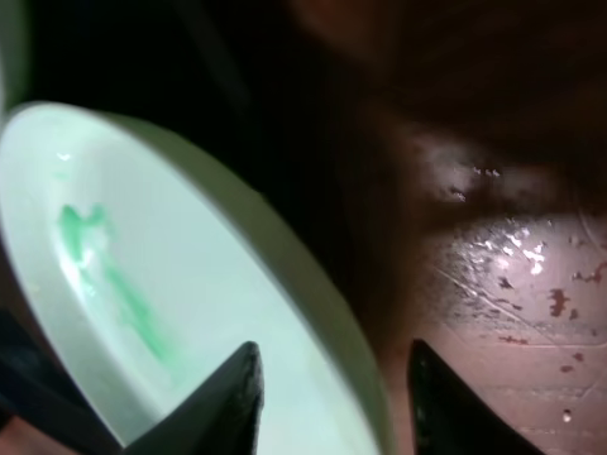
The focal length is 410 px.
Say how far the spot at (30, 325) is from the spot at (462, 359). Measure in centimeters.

The segment joining the spot at (30, 325) and the spot at (462, 359) has a length of 25.7 cm.

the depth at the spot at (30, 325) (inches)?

Relative to the camera, the spot at (30, 325) sits at a depth of 10.3 in.

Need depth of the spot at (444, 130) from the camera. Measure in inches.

The range from the camera to the spot at (444, 130) is 3.9 in.

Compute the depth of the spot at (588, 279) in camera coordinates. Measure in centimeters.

From the lens, the spot at (588, 279) is about 10.0 cm away.

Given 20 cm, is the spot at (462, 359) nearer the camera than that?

yes

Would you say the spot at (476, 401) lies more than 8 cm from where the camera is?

no

